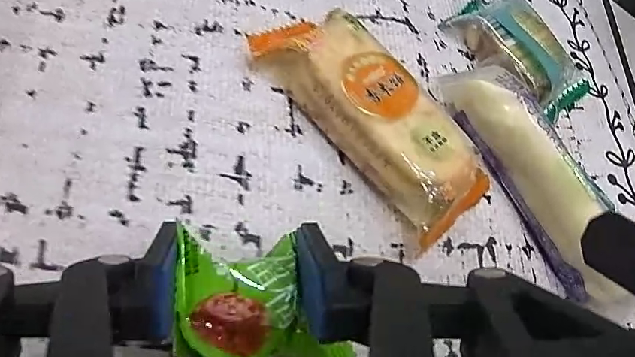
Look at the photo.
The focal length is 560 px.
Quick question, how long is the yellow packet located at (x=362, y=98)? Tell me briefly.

Around 3.9 in long.

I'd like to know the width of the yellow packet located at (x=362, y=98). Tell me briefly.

1.6 in, roughly.

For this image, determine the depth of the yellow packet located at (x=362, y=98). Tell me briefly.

Close to 8.0 in.

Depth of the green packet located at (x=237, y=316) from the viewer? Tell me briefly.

Estimated at 4.9 in.

